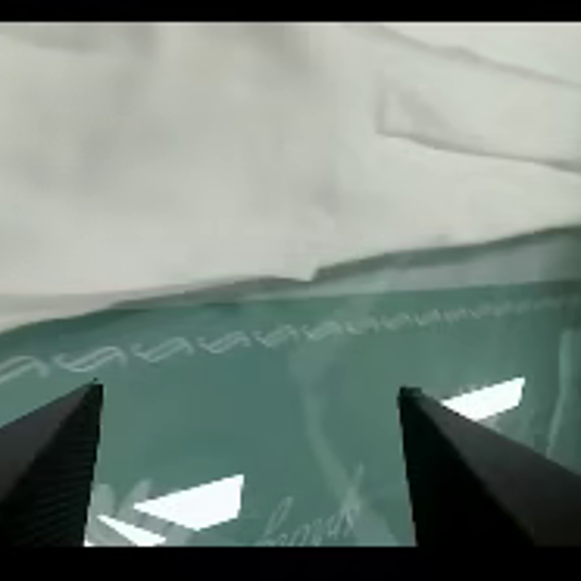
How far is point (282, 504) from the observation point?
1.284 ft

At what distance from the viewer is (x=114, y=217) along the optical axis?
10.73 inches

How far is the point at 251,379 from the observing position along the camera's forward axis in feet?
1.159

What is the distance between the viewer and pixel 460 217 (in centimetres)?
46.5

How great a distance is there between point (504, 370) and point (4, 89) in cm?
43.3

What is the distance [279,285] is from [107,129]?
0.403 ft

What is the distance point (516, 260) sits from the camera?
54.0cm

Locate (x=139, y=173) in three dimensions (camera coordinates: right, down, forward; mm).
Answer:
(-56, -43, 276)

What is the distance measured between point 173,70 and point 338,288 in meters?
0.154

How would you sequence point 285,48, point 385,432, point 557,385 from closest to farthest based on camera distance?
point 285,48 < point 385,432 < point 557,385

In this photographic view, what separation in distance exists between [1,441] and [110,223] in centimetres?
18.7

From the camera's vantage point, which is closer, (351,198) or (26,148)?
(26,148)

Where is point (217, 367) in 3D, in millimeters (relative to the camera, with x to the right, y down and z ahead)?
(-33, 34, 334)

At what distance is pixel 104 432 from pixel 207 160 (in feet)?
0.379

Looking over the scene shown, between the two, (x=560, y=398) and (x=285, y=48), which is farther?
(x=560, y=398)

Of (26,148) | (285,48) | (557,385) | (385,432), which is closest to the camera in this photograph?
(26,148)

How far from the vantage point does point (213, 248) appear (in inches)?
12.37

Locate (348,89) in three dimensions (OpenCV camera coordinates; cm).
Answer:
(2.7, -9.5, 35.4)

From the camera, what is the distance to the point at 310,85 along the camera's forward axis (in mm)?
334

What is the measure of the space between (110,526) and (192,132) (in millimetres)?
163

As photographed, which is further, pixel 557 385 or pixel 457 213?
pixel 557 385

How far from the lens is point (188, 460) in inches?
13.09

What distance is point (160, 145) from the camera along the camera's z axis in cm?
28.1
